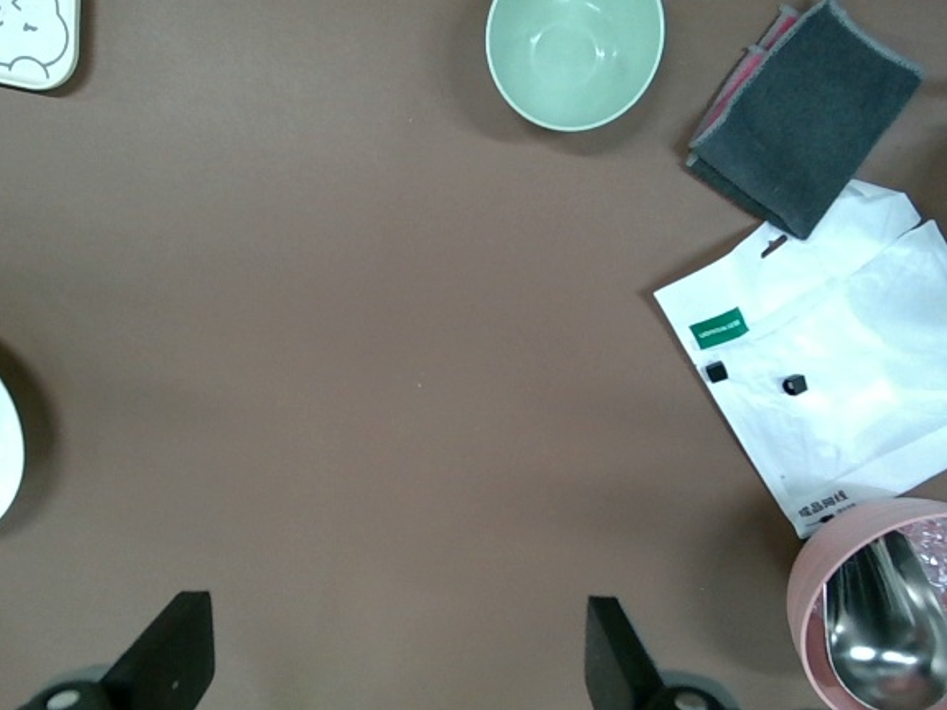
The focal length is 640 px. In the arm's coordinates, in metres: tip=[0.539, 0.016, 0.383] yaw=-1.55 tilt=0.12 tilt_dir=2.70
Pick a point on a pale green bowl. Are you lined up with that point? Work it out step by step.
Pale green bowl: at (572, 46)
Where the gripper would land: (455, 348)
Error right in the image ≈ 0.089 m
Error up in the image ≈ 0.229 m
Image right, in the arm's axes = (cos(yaw), sin(yaw)) = (cos(-1.55), sin(-1.55)) = (0.021, -1.000)
Image up, in the arm's axes = (-sin(yaw), cos(yaw)) = (1.000, 0.021)
Move = error right × image right + error up × image up = 0.089 × (0.021, -1.000) + 0.229 × (1.000, 0.021) = (0.231, -0.084) m
Goal = tip + move = (0.539, 0.016) + (0.231, -0.084) = (0.770, -0.068) m
Length of the move = √(0.231² + (-0.084)²) = 0.246 m
Lined up (within 0.02 m)? 0.246 ≥ 0.02, so no
